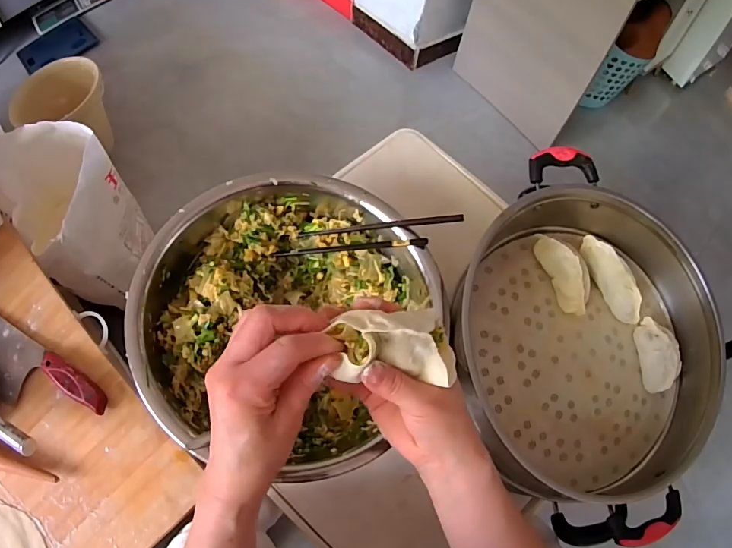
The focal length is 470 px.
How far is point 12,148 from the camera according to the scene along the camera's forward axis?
58.2 cm

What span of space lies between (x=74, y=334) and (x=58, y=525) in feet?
0.778

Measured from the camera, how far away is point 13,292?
0.498 meters

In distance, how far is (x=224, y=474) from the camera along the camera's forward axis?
277 mm

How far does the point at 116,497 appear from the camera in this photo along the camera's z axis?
41.8 centimetres

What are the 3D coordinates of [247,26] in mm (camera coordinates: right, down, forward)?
(-389, -880, 1444)

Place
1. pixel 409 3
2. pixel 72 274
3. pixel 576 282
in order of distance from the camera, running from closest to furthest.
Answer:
1. pixel 576 282
2. pixel 72 274
3. pixel 409 3

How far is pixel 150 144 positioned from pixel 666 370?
1.274 metres

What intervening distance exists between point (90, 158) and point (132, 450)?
0.440 m

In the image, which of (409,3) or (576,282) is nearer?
(576,282)

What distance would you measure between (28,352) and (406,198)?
0.545 m

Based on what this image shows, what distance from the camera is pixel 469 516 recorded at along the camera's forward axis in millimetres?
331

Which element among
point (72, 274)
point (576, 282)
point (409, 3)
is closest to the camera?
point (576, 282)

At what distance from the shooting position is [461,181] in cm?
67.4

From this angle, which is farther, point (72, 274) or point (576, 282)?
point (72, 274)

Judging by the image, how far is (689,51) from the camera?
4.411ft

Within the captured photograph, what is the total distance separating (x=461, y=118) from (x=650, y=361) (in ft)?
3.258

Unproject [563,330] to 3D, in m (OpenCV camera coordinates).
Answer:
(0.235, 0.064, 0.518)

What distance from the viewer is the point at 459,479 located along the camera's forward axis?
332mm

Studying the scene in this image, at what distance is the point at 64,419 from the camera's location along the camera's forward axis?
445 millimetres

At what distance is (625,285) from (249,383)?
0.454 metres

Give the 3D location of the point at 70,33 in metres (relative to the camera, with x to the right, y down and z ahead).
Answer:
(-1.032, -0.900, 1.285)
